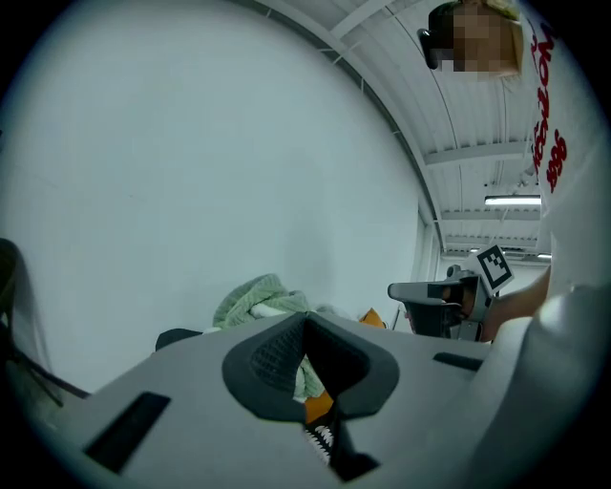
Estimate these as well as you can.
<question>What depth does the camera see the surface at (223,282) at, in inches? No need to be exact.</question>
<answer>18in</answer>
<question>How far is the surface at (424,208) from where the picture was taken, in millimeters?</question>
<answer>2264mm</answer>
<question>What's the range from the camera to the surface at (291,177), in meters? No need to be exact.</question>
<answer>0.59m</answer>
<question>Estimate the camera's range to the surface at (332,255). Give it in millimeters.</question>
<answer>745mm</answer>
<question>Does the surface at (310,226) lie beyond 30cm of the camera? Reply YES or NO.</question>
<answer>YES</answer>
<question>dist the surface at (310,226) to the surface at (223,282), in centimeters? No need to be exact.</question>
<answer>43cm</answer>
